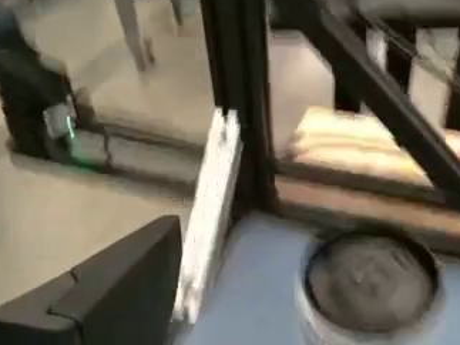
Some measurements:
| up/down move to align with the can seen at (370, 307) (tool frame) | Down 5.1cm |
| end effector approach distance the can seen at (370, 307) | 4.0cm |
| left/right shift for the can seen at (370, 307) | Right 1.7cm |
